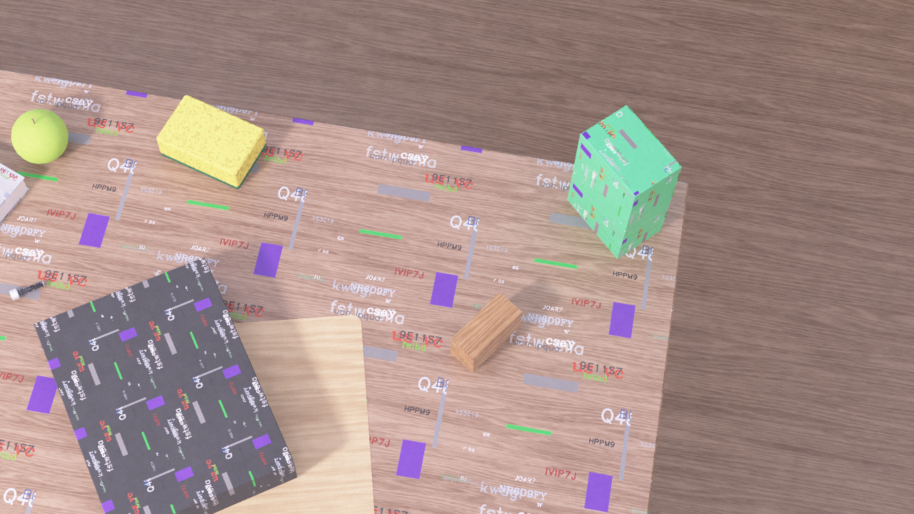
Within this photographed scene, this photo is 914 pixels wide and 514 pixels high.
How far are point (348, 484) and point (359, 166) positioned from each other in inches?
15.45

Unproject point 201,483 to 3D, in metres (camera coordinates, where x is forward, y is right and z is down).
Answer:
(1.595, -0.266, 0.236)

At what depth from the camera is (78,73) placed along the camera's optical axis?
9.168 feet

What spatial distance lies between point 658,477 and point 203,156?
1.056 metres

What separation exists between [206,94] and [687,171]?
2.881 ft

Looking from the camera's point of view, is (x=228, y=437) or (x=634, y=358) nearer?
(x=228, y=437)

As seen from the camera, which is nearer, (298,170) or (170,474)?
(170,474)

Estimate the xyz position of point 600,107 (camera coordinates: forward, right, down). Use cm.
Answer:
(279.4, 26.1, -27.2)

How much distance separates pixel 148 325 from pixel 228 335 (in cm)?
8.9

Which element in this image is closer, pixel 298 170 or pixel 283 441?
pixel 283 441

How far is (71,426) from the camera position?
1676mm

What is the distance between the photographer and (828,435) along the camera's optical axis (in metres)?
2.531

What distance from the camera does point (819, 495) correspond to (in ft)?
8.157

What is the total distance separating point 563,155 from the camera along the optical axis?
274.8 centimetres

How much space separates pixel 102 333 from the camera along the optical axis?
166.5cm

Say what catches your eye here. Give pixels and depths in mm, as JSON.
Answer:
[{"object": "sponge", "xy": [211, 141], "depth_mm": 1791}, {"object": "bolt", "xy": [21, 291], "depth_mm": 1734}]

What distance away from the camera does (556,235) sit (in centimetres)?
179.4

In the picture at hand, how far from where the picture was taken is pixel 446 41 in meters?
2.847
